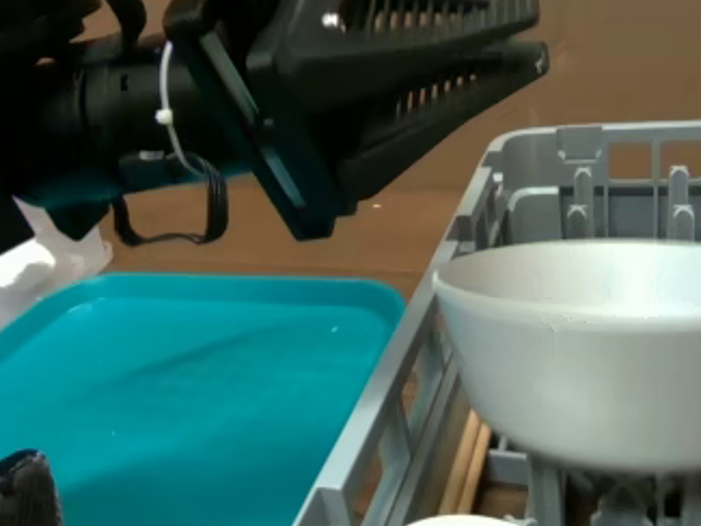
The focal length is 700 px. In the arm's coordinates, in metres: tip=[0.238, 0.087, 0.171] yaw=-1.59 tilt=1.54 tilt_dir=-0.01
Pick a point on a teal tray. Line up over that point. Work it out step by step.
Teal tray: pixel (175, 380)
Going straight down, the gripper lands: below the image
Error right in the image ≈ -0.168 m
Error up in the image ≈ 0.287 m
Image right, in the arm's axes = (cos(yaw), sin(yaw)) = (cos(-1.59), sin(-1.59)) = (-0.019, -1.000)
Image up, in the arm's axes = (-sin(yaw), cos(yaw)) = (1.000, -0.019)
Move = error right · image right + error up · image up = -0.168 · (-0.019, -1.000) + 0.287 · (1.000, -0.019) = (0.290, 0.163) m
Goal = tip + move = (0.238, 0.087) + (0.290, 0.163) = (0.528, 0.250) m
Distance to move = √(0.290² + 0.163²) = 0.333 m
Lined up before the move (within 0.02 m)? 0.333 ≥ 0.02, so no
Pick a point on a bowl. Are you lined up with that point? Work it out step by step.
Bowl: pixel (641, 345)
Going straight down, the gripper lands: below the image
Error right in the image ≈ 0.058 m
Error up in the image ≈ 0.075 m
Image right, in the arm's axes = (cos(yaw), sin(yaw)) = (cos(-1.59), sin(-1.59)) = (-0.019, -1.000)
Image up, in the arm's axes = (-sin(yaw), cos(yaw)) = (1.000, -0.019)
Move = error right · image right + error up · image up = 0.058 · (-0.019, -1.000) + 0.075 · (1.000, -0.019) = (0.074, -0.059) m
Goal = tip + move = (0.238, 0.087) + (0.074, -0.059) = (0.312, 0.028) m
Distance to move = √(0.074² + (-0.059)²) = 0.095 m
Lined up (within 0.02 m)? 0.095 ≥ 0.02, so no
